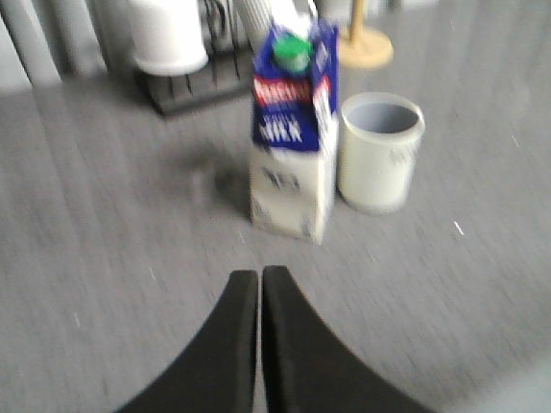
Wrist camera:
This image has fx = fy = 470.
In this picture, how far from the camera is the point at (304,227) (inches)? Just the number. 18.9
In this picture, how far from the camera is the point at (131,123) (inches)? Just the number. 25.7
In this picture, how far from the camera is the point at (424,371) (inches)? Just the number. 15.1
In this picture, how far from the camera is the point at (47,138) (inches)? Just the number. 24.6
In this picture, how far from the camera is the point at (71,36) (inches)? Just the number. 28.4
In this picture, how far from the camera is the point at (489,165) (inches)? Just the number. 21.6
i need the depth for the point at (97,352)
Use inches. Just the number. 15.7
